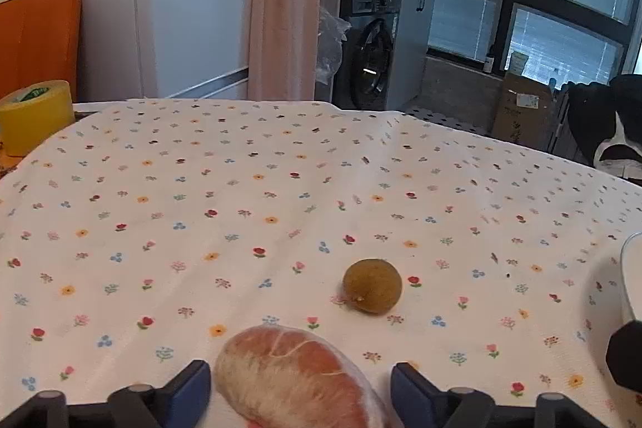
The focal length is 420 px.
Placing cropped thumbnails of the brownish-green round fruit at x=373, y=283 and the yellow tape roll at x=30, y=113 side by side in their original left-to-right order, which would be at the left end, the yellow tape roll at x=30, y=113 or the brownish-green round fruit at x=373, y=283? The yellow tape roll.
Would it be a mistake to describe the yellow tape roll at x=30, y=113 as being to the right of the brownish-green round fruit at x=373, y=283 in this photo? Yes.
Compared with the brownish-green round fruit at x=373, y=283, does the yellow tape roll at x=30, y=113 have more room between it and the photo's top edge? No.
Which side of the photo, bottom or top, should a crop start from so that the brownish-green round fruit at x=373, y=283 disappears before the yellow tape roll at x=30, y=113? Bottom.
